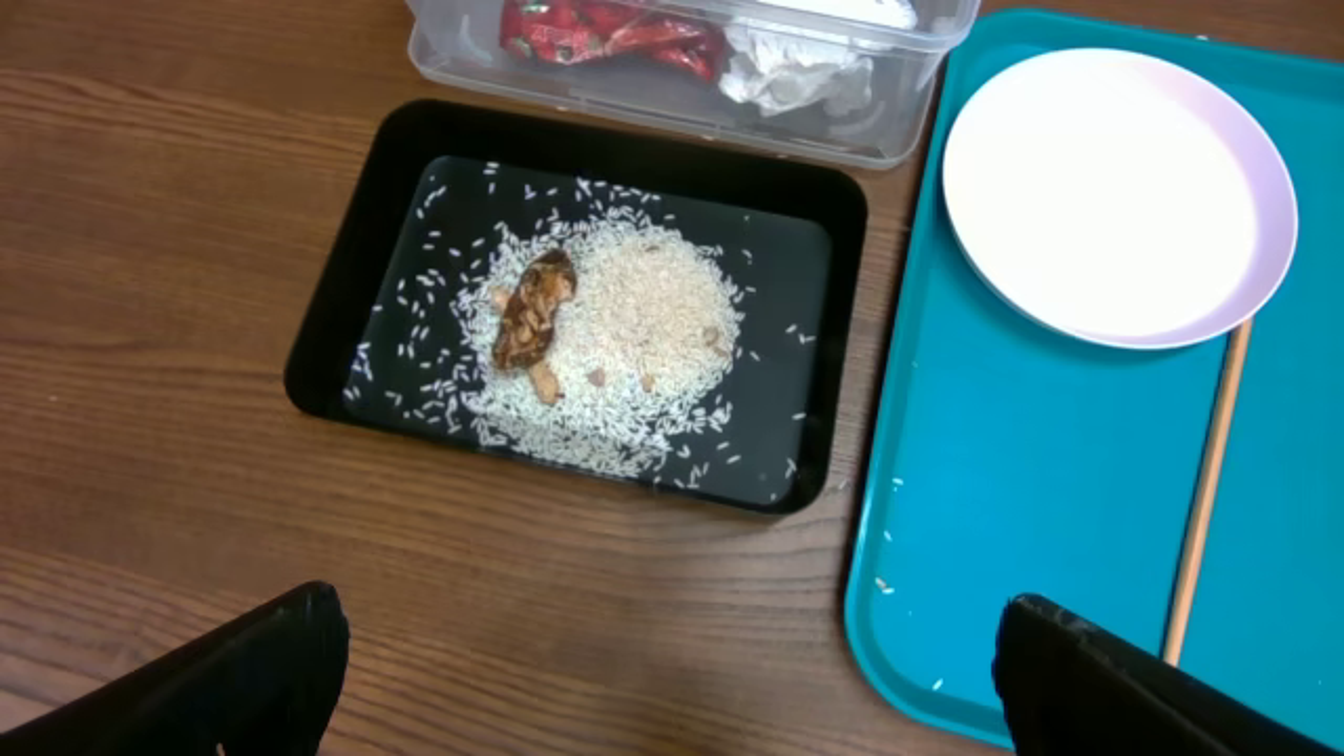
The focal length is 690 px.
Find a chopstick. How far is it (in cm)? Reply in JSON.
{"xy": [1229, 385], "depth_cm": 35.6}
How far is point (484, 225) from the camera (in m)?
0.39
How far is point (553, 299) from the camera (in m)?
0.37
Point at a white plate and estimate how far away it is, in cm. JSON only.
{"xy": [1118, 185], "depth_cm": 38.6}
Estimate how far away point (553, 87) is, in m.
0.42
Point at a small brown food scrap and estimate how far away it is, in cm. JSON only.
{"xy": [549, 284], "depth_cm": 36.7}
